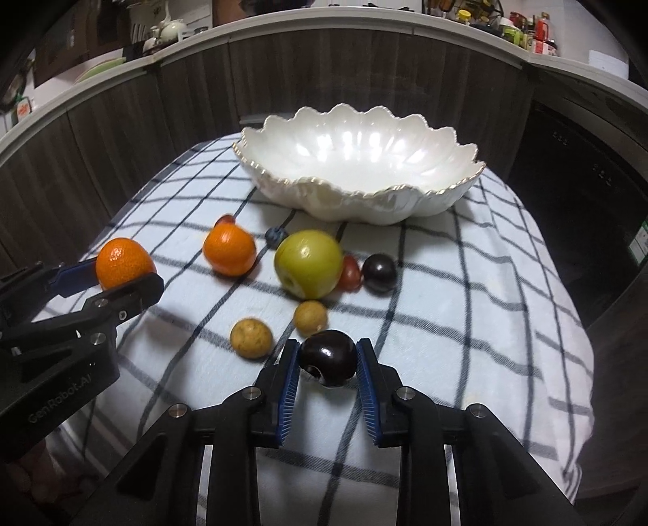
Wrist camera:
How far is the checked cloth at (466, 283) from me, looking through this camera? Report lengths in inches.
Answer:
Around 7.3 in.
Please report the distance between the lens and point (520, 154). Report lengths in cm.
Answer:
I'd say 53.9 cm.
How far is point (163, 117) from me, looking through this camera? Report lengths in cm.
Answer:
Close to 71.6 cm.
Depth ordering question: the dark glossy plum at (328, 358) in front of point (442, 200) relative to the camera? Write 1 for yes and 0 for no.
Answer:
1
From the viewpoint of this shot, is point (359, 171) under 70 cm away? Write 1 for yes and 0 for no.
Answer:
1
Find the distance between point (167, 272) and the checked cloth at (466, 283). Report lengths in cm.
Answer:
Roughly 26.6 cm.
